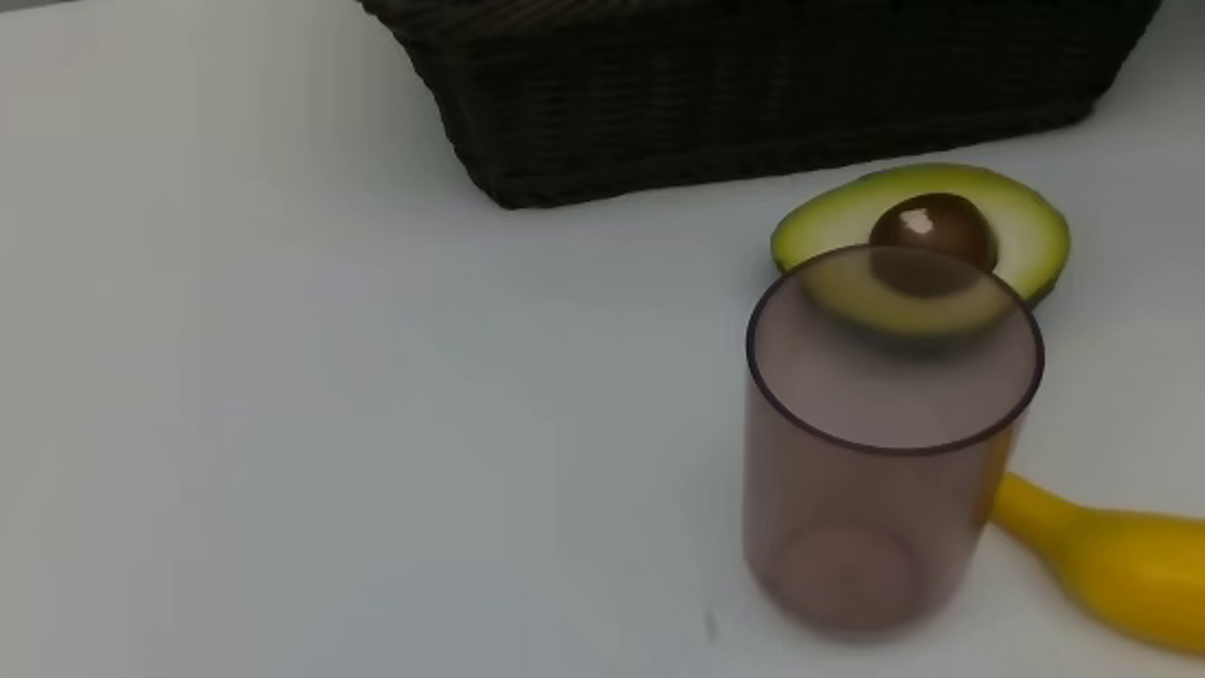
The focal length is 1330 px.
To move the avocado off the picture by the shortest route, should it be slid right or left?
Answer: right
Tearing strips off a print of this image starting at its bottom, which of the translucent mauve cup or the avocado is torn away first?
Answer: the translucent mauve cup
Reading the picture downward from its upper edge, which comes last, the avocado or the translucent mauve cup?
Answer: the translucent mauve cup
Would the avocado be in the half of this photo touching the neighbouring image if the neighbour went on the right?
Answer: yes
